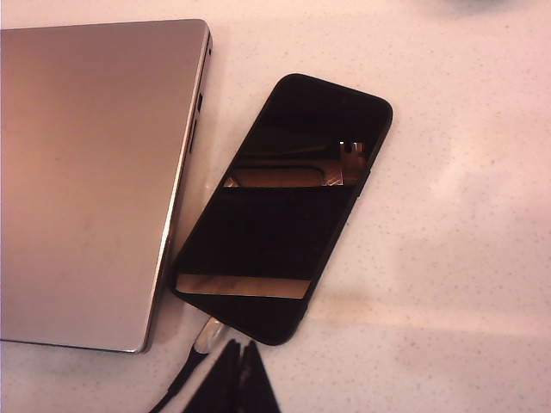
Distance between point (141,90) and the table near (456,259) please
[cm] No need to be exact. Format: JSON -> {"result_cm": 22}
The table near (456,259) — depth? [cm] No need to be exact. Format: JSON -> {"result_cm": 22}
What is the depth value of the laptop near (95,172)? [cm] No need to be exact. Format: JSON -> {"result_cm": 25}
